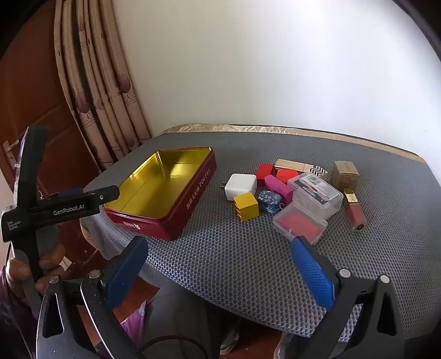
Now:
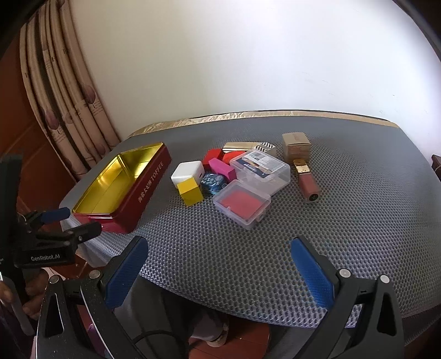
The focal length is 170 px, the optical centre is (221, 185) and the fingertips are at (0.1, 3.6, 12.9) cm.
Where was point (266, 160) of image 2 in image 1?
[323, 186]
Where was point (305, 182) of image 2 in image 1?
[354, 212]
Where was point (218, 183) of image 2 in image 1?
[277, 202]
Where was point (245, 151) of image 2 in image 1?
[299, 172]
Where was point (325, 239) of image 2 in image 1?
[367, 266]
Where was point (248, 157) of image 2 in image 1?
[306, 180]
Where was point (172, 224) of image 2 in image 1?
[225, 238]
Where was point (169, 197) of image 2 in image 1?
[218, 207]
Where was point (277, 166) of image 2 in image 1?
[333, 194]
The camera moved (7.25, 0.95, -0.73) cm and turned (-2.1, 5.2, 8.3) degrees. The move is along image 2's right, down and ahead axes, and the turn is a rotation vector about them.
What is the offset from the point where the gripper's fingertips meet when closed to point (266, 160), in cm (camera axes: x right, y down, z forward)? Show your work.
Same point in image 1: (323, 186)
Lens distortion: too large to triangulate
Estimated depth ≈ 27.3 cm
Right of the camera ≈ 7.5 cm
Down from the camera ≈ -4.0 cm
Offset = (right, down, depth) - fingertips = (7.5, -4.0, 27.3) - (0.1, 3.6, 12.9) = (7.4, -7.6, 14.4) cm
Is that point where the fingertips would close? no
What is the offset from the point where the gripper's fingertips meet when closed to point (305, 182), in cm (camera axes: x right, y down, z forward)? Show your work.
Same point in image 1: (354, 212)
Lens distortion: too large to triangulate
Estimated depth ≈ 23.9 cm
Right of the camera ≈ 13.0 cm
Down from the camera ≈ -0.4 cm
Offset = (right, down, depth) - fingertips = (13.0, -0.4, 23.9) - (0.1, 3.6, 12.9) = (12.9, -4.0, 11.0) cm
Is that point where the fingertips would close? no
